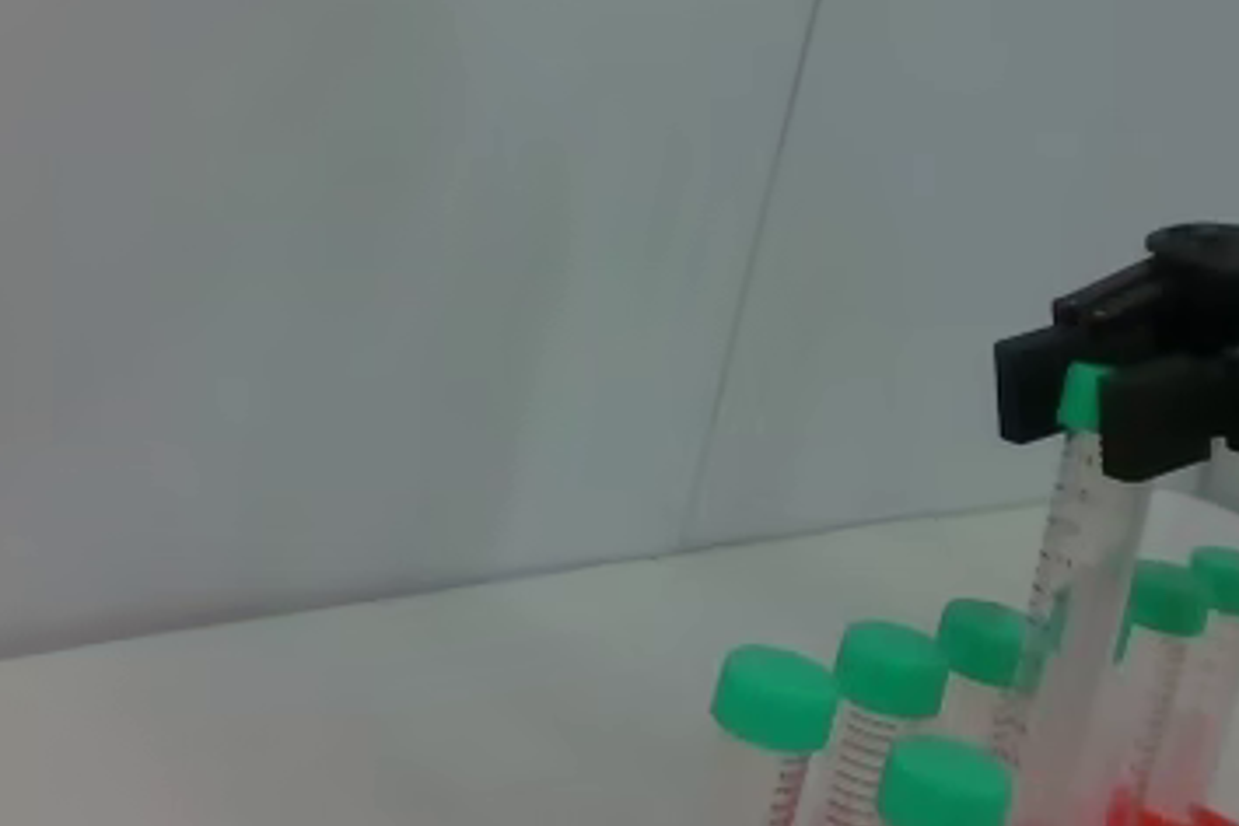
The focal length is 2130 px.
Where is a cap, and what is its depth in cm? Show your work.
Location: (775, 705)
Opposite edges: (715, 686), (835, 713)
Span in pixels = sqrt((835 - 715)^2 + (713 - 686)^2) = 123 px
True span ≈ 2.1 cm
Distance = focal length * true span / span in pixels = 2130 * 2.1 / 123 = 36.4 cm
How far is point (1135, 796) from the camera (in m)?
0.484
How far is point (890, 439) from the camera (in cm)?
84.8
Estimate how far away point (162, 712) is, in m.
0.565
